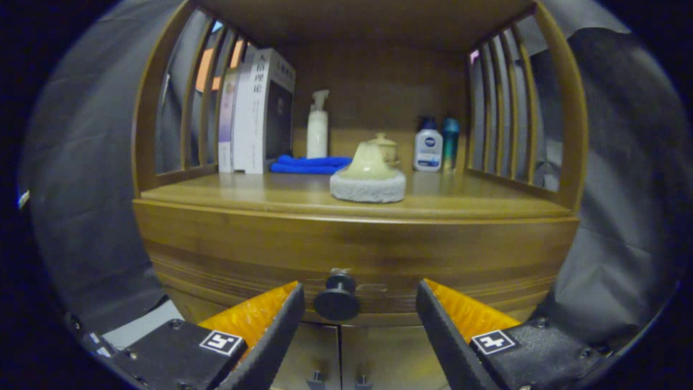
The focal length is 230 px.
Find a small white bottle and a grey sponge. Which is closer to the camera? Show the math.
Small white bottle: pixel (316, 145), depth ≈ 46.7 cm
Grey sponge: pixel (370, 191), depth ≈ 20.1 cm
Compare the depths: 20.1 < 46.7
Closer: grey sponge
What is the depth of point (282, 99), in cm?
41.2
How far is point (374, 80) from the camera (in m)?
0.475
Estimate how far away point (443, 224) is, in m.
0.183
